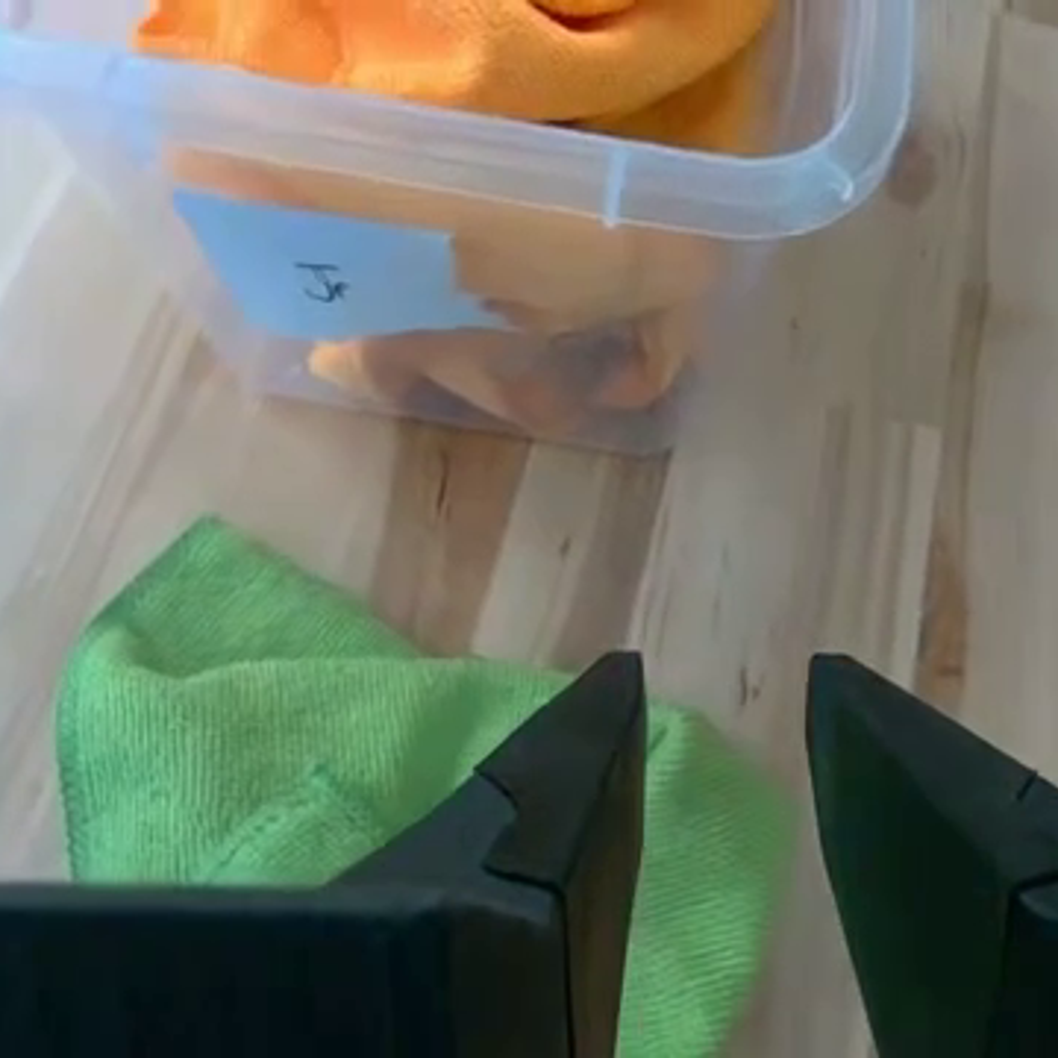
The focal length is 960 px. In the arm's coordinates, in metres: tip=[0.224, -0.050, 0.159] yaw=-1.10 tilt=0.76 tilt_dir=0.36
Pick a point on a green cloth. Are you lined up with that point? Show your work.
Green cloth: at (268, 736)
Going straight down, the gripper lands at: (627, 845)
Gap right in the picture ≈ -0.090 m
Gap up in the picture ≈ 0.021 m
Picture right, in the arm's axes = (cos(yaw), sin(yaw)) = (cos(-1.10), sin(-1.10)) = (0.454, -0.891)
Picture up, in the arm's axes = (-sin(yaw), cos(yaw)) = (0.891, 0.454)
Move = gap right · picture right + gap up · picture up = -0.090 · (0.454, -0.891) + 0.021 · (0.891, 0.454) = (-0.022, 0.090) m
Goal = tip + move = (0.224, -0.050) + (-0.022, 0.090) = (0.202, 0.040) m
Length of the move = √((-0.022)² + 0.090²) = 0.093 m
Lined up (within 0.02 m)? 0.093 ≥ 0.02, so no
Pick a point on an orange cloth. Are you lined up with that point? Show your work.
Orange cloth: at (627, 69)
Going straight down, the gripper lands at: (627, 845)
Gap right in the picture ≈ -0.010 m
Gap up in the picture ≈ 0.159 m
Picture right, in the arm's axes = (cos(yaw), sin(yaw)) = (cos(-1.10), sin(-1.10)) = (0.454, -0.891)
Picture up, in the arm's axes = (-sin(yaw), cos(yaw)) = (0.891, 0.454)
Move = gap right · picture right + gap up · picture up = -0.010 · (0.454, -0.891) + 0.159 · (0.891, 0.454) = (0.137, 0.081) m
Goal = tip + move = (0.224, -0.050) + (0.137, 0.081) = (0.361, 0.031) m
Length of the move = √(0.137² + 0.081²) = 0.159 m
Lined up (within 0.02 m)? 0.159 ≥ 0.02, so no
